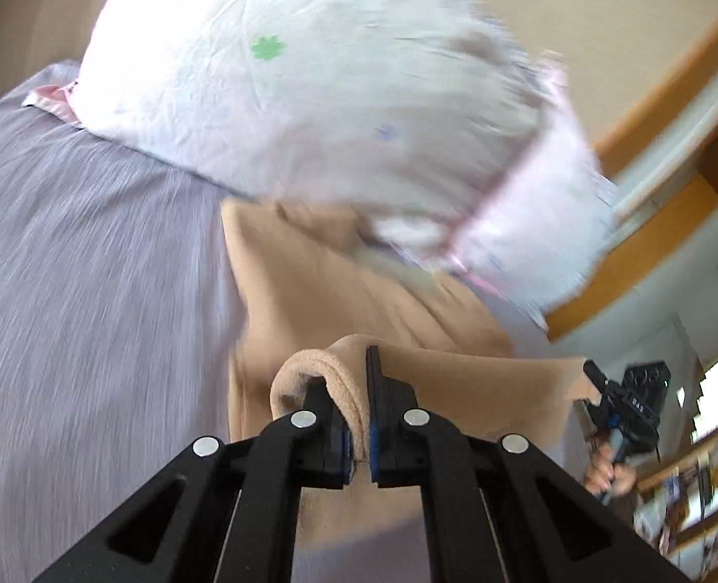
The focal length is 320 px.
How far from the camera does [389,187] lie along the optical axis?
338 millimetres

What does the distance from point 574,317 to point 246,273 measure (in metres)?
2.519

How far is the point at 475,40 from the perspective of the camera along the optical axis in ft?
0.723

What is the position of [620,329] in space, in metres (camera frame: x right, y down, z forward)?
(2.422, 0.367, 2.184)

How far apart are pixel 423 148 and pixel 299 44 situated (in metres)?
0.164

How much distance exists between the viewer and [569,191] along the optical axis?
17.35 inches

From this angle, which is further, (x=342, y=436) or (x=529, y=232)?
(x=529, y=232)

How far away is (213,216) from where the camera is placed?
0.809 feet

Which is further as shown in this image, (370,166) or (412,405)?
(370,166)

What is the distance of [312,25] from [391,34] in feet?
0.222

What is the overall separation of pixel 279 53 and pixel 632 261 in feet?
8.306

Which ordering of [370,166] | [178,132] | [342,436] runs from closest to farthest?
[342,436] < [178,132] < [370,166]

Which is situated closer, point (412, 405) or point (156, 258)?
point (412, 405)

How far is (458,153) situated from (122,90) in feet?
1.179

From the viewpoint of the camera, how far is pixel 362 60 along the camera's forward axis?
0.212m

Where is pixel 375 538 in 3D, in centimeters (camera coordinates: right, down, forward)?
(1.1, 17.4, 17.3)

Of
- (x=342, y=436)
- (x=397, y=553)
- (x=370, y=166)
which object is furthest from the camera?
(x=370, y=166)

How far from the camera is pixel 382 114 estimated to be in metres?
0.253

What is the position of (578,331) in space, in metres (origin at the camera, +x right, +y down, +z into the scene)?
(1.847, 0.342, 2.188)

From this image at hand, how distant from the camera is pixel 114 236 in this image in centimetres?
17.2

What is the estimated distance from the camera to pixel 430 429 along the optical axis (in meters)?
0.075

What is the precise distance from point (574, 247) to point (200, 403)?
65.1cm

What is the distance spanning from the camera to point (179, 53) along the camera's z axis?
0.573 ft
